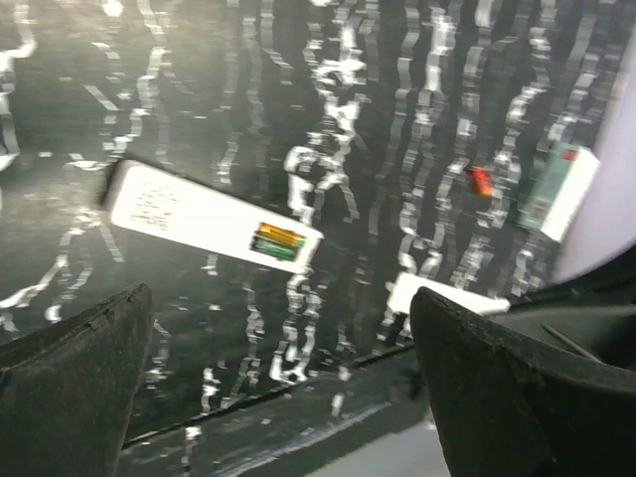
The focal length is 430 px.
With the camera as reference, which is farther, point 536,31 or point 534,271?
point 534,271

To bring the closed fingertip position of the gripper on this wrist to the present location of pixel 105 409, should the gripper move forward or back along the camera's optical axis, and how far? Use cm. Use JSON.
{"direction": "back", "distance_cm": 4.1}

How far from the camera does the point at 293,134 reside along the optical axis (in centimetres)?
30.4

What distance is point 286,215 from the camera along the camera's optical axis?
325mm

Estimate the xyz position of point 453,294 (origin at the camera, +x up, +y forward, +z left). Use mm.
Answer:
(-67, 523, -161)

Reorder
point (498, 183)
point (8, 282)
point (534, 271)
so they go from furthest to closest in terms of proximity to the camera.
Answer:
point (534, 271)
point (498, 183)
point (8, 282)

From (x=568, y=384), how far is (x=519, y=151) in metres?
0.491

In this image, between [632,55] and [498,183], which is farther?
[632,55]

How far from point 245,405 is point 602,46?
0.586 meters

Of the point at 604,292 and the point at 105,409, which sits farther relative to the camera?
the point at 604,292

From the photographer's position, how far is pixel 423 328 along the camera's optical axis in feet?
0.450

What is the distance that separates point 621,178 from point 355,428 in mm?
557

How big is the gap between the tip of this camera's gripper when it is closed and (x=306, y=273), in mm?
210

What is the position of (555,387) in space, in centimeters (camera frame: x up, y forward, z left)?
(-2.5, 7.4, -3.9)

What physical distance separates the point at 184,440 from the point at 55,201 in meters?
0.218

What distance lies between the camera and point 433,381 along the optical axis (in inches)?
5.09

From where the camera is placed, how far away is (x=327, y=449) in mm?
466

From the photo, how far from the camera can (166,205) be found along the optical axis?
239 millimetres

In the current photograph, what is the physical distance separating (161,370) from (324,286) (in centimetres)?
15.0

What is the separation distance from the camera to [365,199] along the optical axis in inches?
14.70

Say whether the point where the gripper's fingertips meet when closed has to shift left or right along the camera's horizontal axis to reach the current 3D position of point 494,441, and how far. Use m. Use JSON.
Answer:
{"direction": "right", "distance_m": 0.051}

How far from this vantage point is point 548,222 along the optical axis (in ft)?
1.799

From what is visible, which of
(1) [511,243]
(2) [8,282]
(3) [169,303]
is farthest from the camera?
(1) [511,243]

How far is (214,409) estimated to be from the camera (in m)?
0.344

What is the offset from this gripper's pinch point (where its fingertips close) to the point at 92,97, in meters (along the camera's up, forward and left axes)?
(0.093, 0.068, 0.105)

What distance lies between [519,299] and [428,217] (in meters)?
0.196

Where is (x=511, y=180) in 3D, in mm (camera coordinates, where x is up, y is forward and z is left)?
(68, 519, -225)
